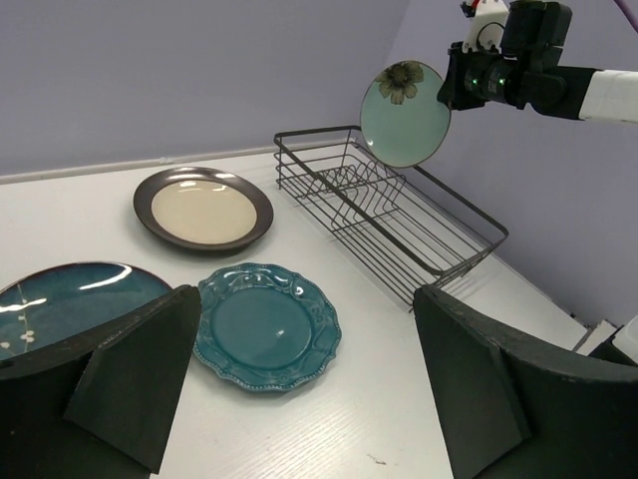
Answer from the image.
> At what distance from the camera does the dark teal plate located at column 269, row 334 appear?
Approximately 510 millimetres.
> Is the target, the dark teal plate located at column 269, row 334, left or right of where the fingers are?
Left.
